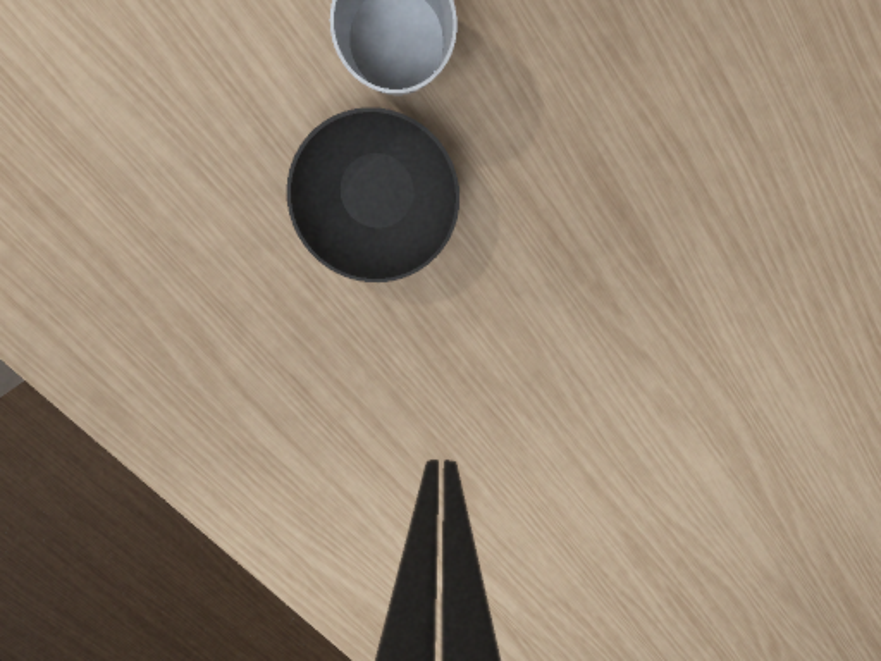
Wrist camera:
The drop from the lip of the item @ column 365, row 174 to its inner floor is 3.2 cm.
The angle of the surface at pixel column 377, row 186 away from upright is 90°.
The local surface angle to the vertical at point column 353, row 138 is 46°.
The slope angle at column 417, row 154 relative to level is 45°.
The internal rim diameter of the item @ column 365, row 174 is 8.3 cm.
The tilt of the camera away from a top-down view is 21°.
